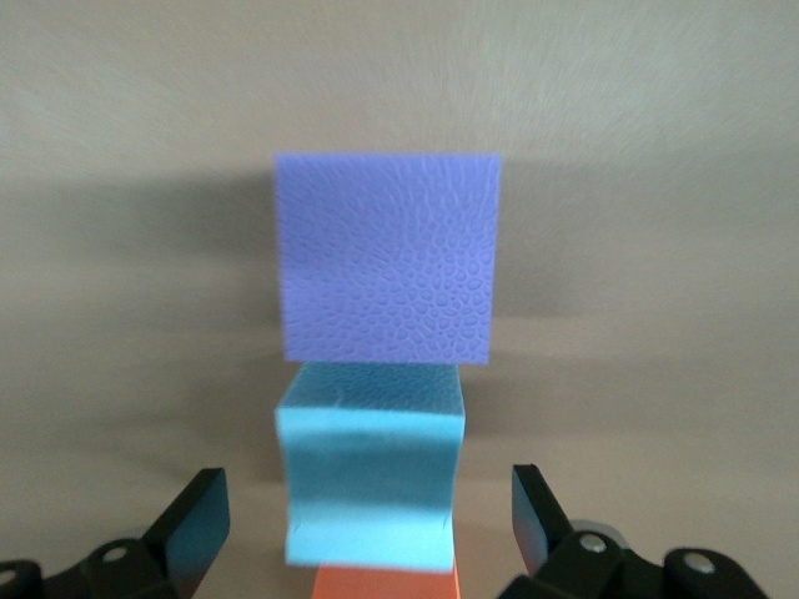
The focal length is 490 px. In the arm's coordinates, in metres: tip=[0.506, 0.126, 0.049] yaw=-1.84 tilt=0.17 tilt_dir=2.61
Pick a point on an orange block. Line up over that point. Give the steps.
Orange block: at (362, 579)
Where the gripper would land: (370, 477)
Gap right in the image ≈ -0.009 m
Gap up in the image ≈ -0.076 m
Image right, in the arm's axes = (cos(yaw), sin(yaw)) = (cos(-1.84), sin(-1.84)) = (-0.266, -0.964)
Image up, in the arm's axes = (-sin(yaw), cos(yaw)) = (0.964, -0.266)
Move = gap right × image right + gap up × image up = -0.009 × (-0.266, -0.964) + (-0.076) × (0.964, -0.266) = (-0.071, 0.029) m
Goal = tip + move = (0.506, 0.126) + (-0.071, 0.029) = (0.435, 0.155) m
Distance to move = √((-0.071)² + 0.029²) = 0.077 m
Lined up before moving (within 0.02 m)? 0.077 ≥ 0.02, so no
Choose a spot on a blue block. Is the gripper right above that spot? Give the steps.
Blue block: at (370, 433)
Where the gripper would land: (370, 477)
Gap right in the image ≈ 0.003 m
Gap up in the image ≈ 0.028 m
Image right, in the arm's axes = (cos(yaw), sin(yaw)) = (cos(-1.84), sin(-1.84)) = (-0.266, -0.964)
Image up, in the arm's axes = (-sin(yaw), cos(yaw)) = (0.964, -0.266)
Move = gap right × image right + gap up × image up = 0.003 × (-0.266, -0.964) + 0.028 × (0.964, -0.266) = (0.026, -0.010) m
Goal = tip + move = (0.506, 0.126) + (0.026, -0.010) = (0.532, 0.116) m
Distance to move = √(0.026² + (-0.010)²) = 0.028 m
Lined up (within 0.02 m)? 0.028 ≥ 0.02, so no
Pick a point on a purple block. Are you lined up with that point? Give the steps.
Purple block: at (387, 236)
Where the gripper would land: (370, 477)
Gap right in the image ≈ 0.008 m
Gap up in the image ≈ 0.082 m
Image right, in the arm's axes = (cos(yaw), sin(yaw)) = (cos(-1.84), sin(-1.84)) = (-0.266, -0.964)
Image up, in the arm's axes = (-sin(yaw), cos(yaw)) = (0.964, -0.266)
Move = gap right × image right + gap up × image up = 0.008 × (-0.266, -0.964) + 0.082 × (0.964, -0.266) = (0.077, -0.030) m
Goal = tip + move = (0.506, 0.126) + (0.077, -0.030) = (0.583, 0.096) m
Distance to move = √(0.077² + (-0.030)²) = 0.083 m
Lined up (within 0.02 m)? 0.083 ≥ 0.02, so no
